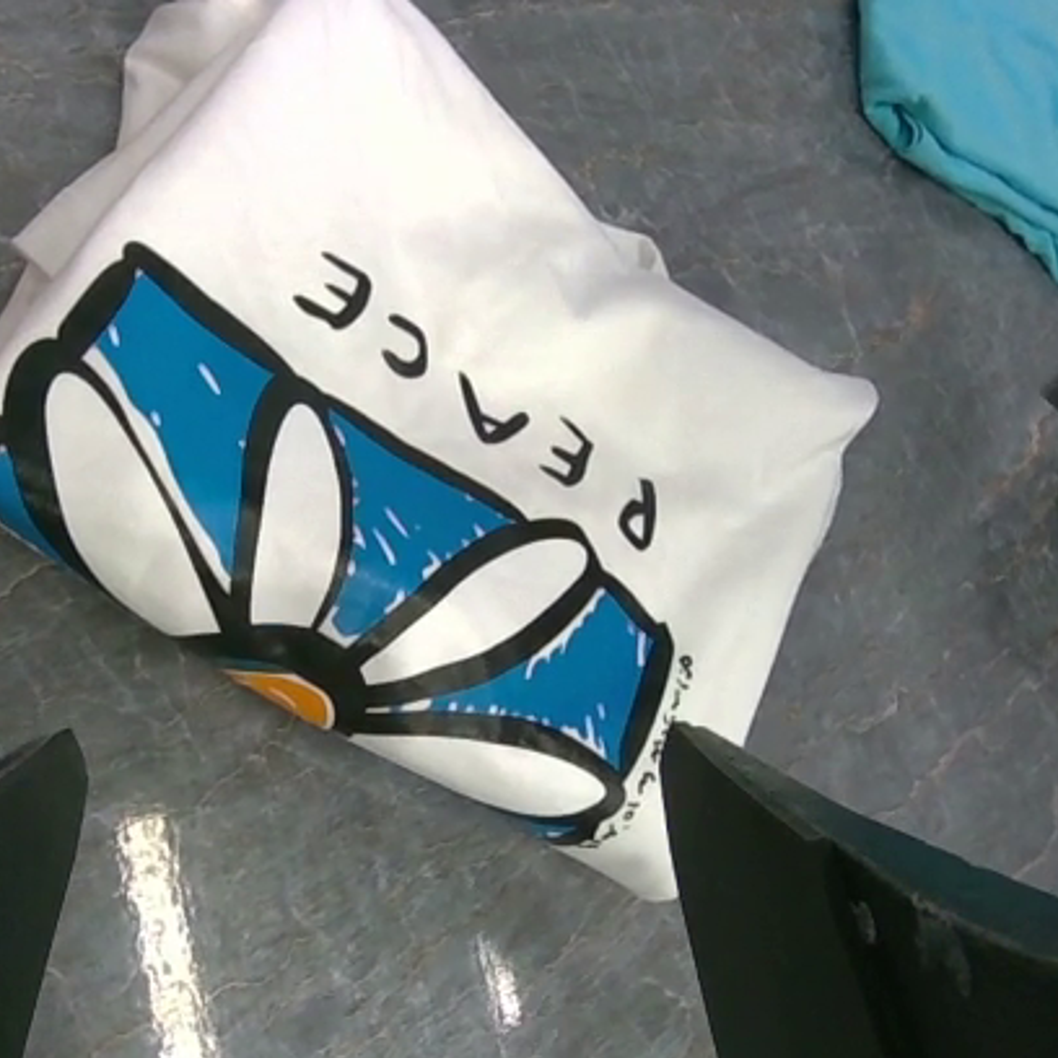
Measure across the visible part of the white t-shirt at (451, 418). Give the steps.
Real span ≈ 25.5 cm
Edge pixels: (67, 190), (784, 616)
Span in the image = √((784 − 67)² + (616 − 190)²) = 834 px
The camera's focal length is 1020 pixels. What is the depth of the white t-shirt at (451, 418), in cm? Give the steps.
Depth = focal length × real span ÷ span in the image = 1020 × 25.5 ÷ 834 = 31.2 cm
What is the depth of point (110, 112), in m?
0.303
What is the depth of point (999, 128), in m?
0.546
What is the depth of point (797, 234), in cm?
47.1
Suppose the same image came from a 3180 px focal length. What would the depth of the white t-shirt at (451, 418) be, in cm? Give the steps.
Depth = focal length × real span ÷ span in the image = 3180 × 25.5 ÷ 834 = 97.2 cm
